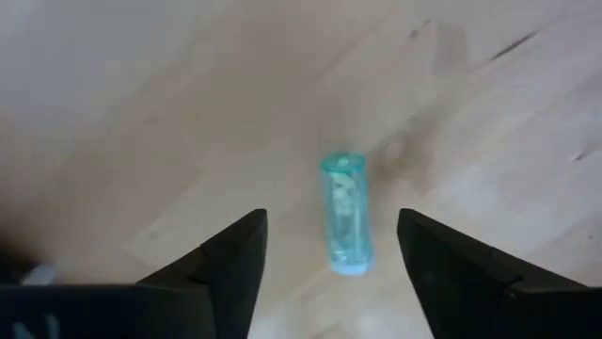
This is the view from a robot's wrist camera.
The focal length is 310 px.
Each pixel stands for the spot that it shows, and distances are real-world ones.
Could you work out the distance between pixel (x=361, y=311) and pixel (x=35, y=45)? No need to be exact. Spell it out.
Twenty-three centimetres
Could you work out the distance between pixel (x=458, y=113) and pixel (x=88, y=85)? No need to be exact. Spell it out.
Eighteen centimetres
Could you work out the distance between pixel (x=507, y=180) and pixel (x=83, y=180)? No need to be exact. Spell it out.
Twenty-four centimetres
